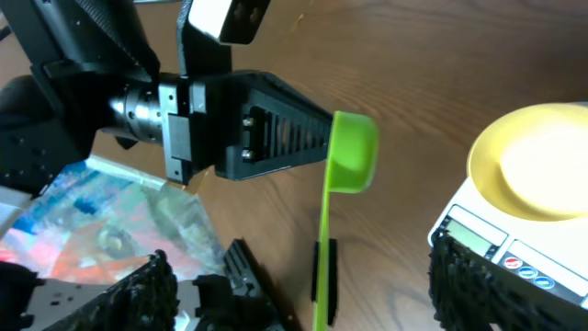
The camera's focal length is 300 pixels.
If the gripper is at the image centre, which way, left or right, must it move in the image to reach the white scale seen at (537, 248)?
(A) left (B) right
B
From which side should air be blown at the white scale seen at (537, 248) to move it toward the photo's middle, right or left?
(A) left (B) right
B
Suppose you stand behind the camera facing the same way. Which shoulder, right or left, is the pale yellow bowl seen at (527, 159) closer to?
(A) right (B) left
A
